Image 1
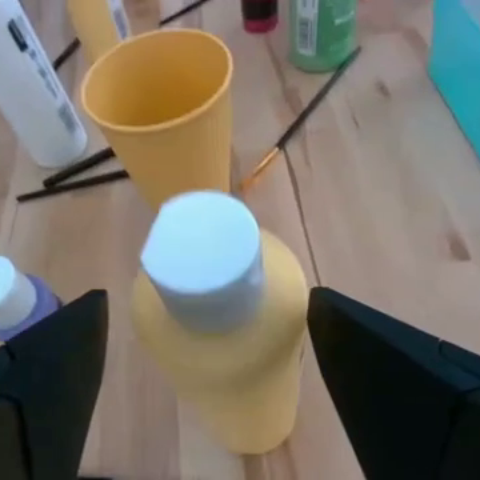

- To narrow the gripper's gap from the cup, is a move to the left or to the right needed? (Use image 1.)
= left
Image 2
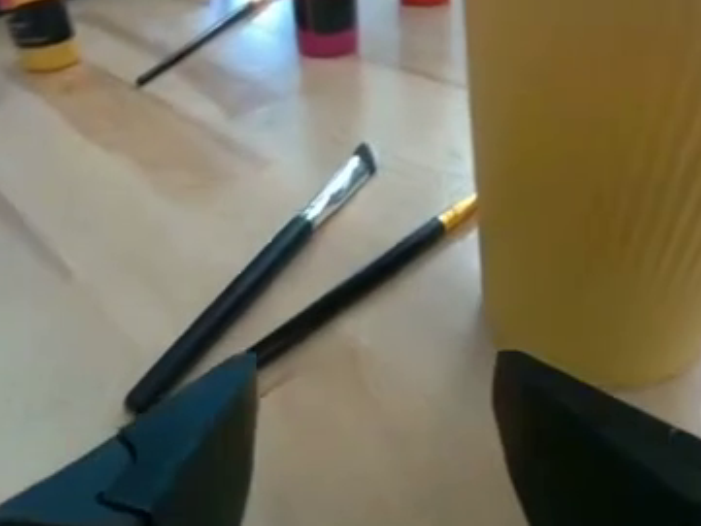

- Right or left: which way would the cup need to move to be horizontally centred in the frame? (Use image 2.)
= left
